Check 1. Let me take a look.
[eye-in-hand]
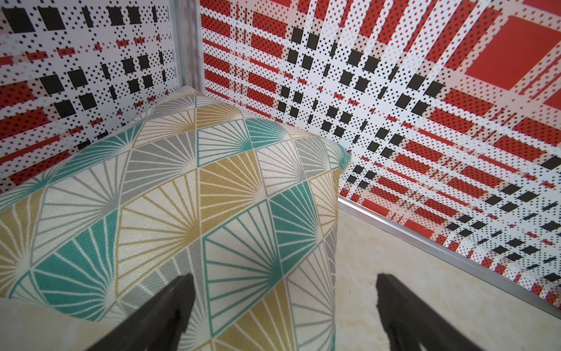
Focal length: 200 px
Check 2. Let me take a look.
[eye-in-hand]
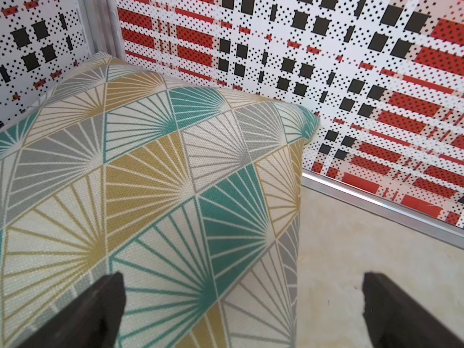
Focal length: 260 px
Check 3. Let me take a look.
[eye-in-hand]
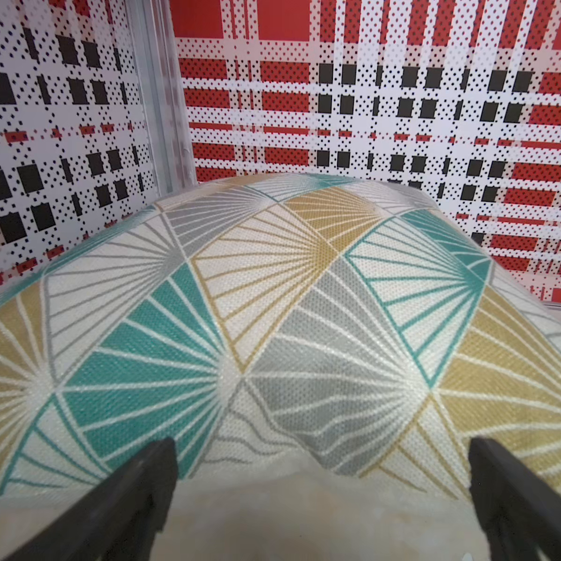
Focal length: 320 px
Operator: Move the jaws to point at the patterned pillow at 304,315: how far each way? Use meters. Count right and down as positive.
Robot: [-0.007, -0.009]
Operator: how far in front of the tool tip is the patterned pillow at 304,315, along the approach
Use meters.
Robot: 0.058
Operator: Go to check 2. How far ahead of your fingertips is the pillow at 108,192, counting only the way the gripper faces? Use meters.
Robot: 0.103
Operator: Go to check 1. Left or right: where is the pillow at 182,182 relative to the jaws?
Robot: left
